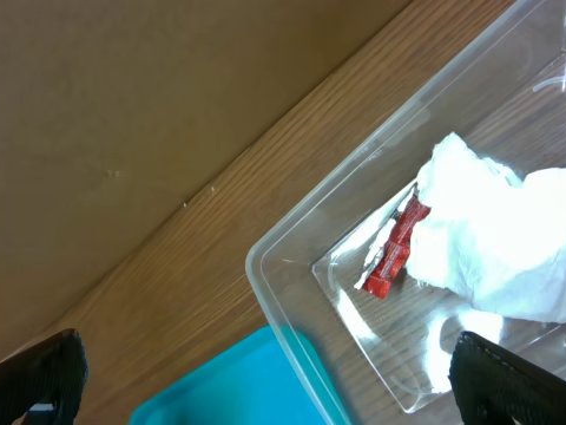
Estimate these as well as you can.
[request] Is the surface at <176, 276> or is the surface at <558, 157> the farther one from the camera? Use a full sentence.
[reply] Between the surface at <558, 157> and the surface at <176, 276>, the one that lies farther from the camera is the surface at <176, 276>.
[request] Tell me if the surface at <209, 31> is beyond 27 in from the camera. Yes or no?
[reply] No
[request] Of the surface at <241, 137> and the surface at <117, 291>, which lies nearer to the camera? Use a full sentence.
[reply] In the comparison between the surface at <241, 137> and the surface at <117, 291>, the closer to the camera is the surface at <241, 137>.
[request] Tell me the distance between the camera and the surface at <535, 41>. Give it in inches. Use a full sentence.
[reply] The estimated depth of the surface at <535, 41> from the camera is 11.2 in.
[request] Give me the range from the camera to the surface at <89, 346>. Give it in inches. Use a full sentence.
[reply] The camera sees the surface at <89, 346> at a depth of 22.5 in.
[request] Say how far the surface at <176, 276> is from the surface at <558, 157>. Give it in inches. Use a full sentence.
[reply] Measured in 3D, the distance from the surface at <176, 276> to the surface at <558, 157> is 16.8 in.
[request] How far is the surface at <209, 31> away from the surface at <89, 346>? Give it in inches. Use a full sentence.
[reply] A string stretched from the surface at <209, 31> to the surface at <89, 346> would measure 19.6 in.
